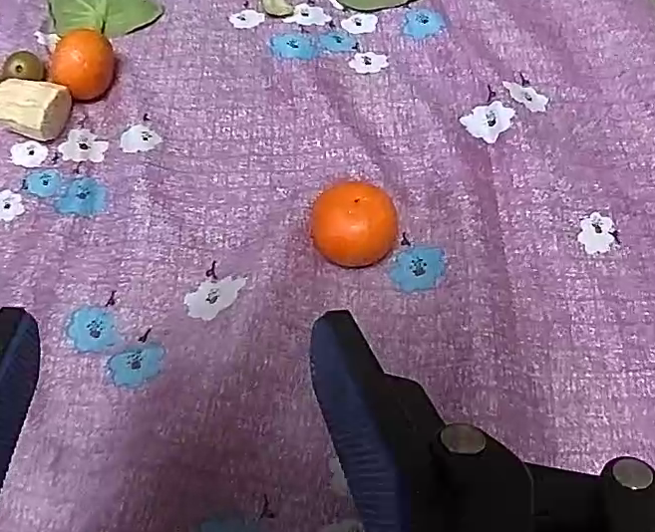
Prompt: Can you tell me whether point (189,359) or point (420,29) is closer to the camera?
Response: Point (189,359)

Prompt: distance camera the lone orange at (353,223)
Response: Approx. 234 mm

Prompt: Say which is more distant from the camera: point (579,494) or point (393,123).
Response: Point (393,123)

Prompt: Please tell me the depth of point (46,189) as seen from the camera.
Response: Approx. 266 mm

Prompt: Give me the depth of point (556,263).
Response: Approx. 249 mm

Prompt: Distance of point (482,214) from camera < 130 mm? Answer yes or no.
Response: No

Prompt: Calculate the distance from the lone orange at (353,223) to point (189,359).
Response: Approx. 80 mm

